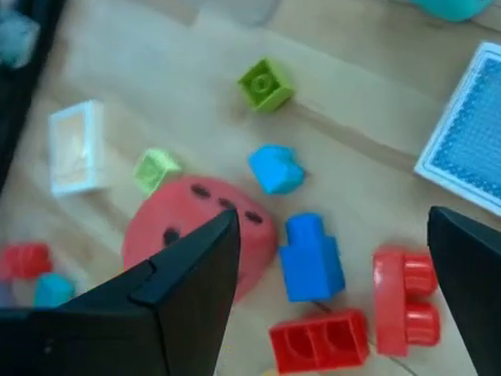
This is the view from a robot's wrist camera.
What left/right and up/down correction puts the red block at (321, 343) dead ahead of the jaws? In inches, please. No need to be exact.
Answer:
0 inches left; 5 inches down
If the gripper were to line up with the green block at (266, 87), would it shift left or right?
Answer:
left
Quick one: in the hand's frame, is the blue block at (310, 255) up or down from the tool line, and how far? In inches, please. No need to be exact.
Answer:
4 inches down
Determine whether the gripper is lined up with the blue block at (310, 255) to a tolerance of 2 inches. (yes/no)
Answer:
no
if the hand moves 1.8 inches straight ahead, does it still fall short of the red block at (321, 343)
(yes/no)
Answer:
yes
